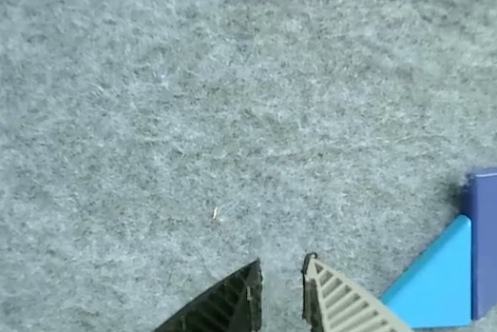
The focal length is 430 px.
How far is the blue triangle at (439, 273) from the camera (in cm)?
12.5
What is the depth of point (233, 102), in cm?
13.2
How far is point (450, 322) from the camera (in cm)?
13.4
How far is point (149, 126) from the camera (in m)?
0.134
